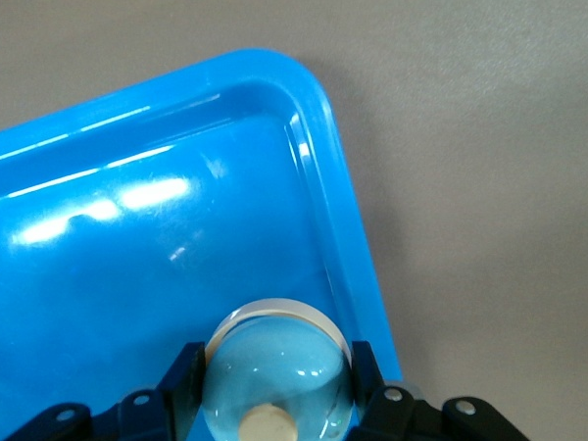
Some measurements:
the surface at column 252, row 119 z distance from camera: 19.0 cm
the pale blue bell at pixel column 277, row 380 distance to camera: 12.6 cm
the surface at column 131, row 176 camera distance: 20.5 cm
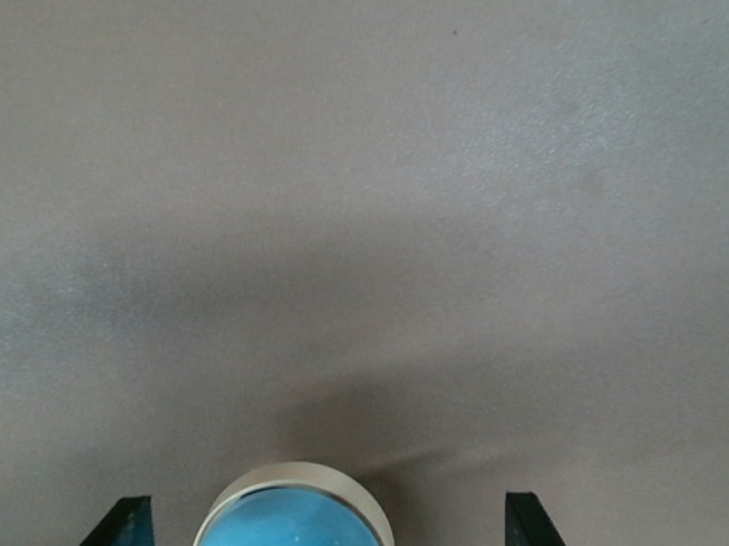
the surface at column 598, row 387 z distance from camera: 18.6 cm
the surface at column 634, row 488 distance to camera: 18.8 cm
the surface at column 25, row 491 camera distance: 19.8 cm
